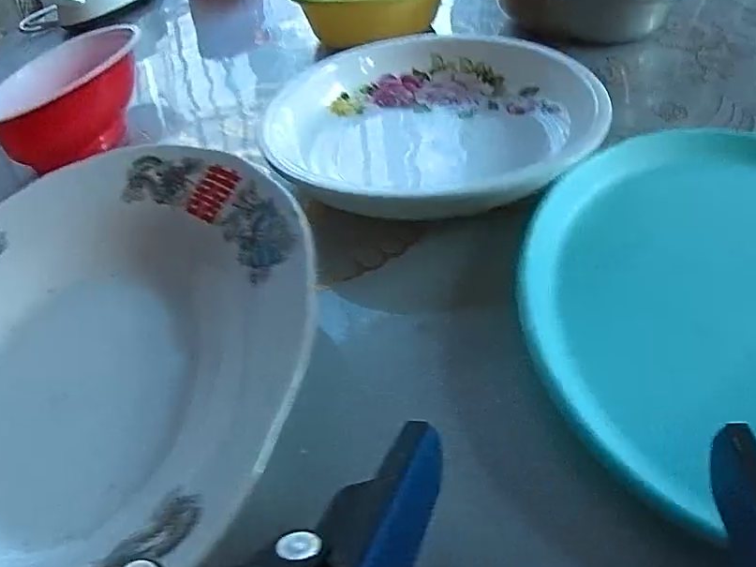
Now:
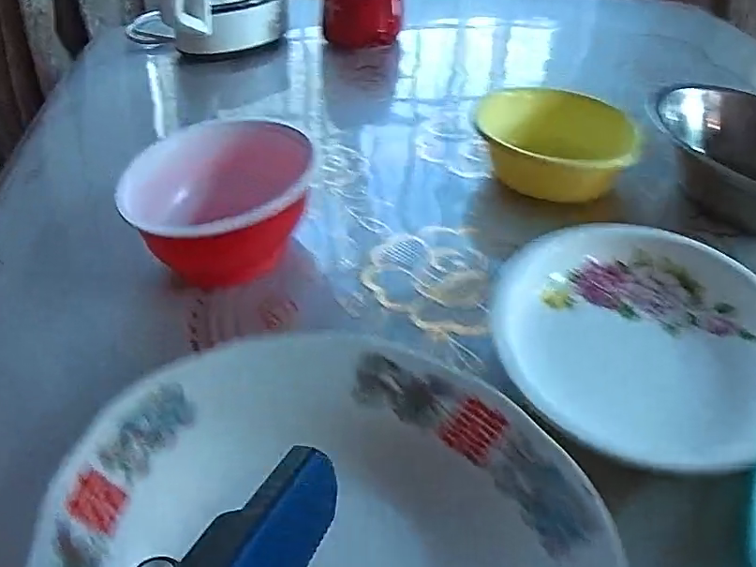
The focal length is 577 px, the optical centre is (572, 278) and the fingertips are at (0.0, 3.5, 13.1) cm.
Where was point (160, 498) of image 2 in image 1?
out of view
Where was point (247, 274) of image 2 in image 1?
[87, 152]
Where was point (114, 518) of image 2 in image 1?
out of view
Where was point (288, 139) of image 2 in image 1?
[118, 32]
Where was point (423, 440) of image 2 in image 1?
[173, 217]
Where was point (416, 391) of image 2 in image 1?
[172, 176]
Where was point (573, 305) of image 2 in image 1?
[364, 111]
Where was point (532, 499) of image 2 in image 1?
[249, 239]
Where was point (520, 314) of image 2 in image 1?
[303, 119]
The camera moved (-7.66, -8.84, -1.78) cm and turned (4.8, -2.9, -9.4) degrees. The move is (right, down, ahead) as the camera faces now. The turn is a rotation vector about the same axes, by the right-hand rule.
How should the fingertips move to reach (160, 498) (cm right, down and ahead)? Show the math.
In image 1: out of view, so can't triangulate
Depth by eye: about 15.5 cm
Right of the camera: about -14.7 cm
Down from the camera: about 7.8 cm
Offset = (right, down, depth) - fingertips = (-14.7, 7.8, 15.5) - (0.0, 3.5, 13.1) = (-14.7, 4.3, 2.4) cm
If I closed now, would that point be between the fingertips? no
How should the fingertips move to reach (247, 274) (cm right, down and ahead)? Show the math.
In image 1: (87, 152)
Lens distortion: too large to triangulate
Depth by eye: about 26.8 cm
Right of the camera: about -17.0 cm
Down from the camera: about -0.2 cm
Offset = (right, down, depth) - fingertips = (-17.0, -0.2, 26.8) - (0.0, 3.5, 13.1) = (-17.0, -3.7, 13.7) cm
If I closed now, would that point be between the fingertips? no
